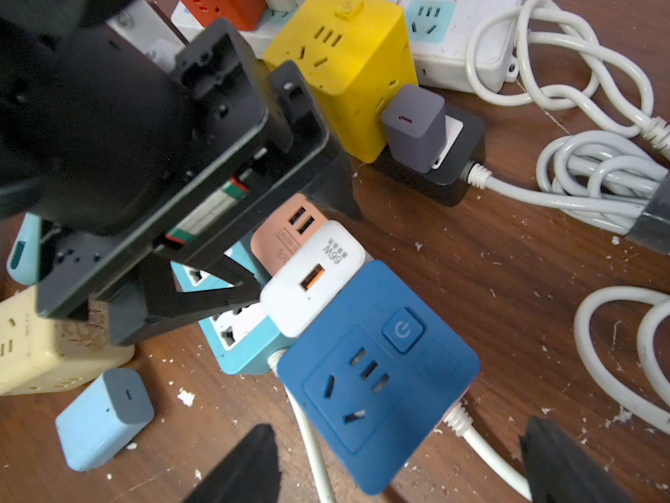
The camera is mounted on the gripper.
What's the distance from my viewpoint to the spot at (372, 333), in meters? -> 0.147 m
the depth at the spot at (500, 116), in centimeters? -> 24.2 cm
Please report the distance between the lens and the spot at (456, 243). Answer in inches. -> 9.0 in
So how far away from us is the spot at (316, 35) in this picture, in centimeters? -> 19.9 cm
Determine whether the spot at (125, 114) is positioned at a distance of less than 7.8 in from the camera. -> Yes
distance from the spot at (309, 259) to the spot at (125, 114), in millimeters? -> 87 mm
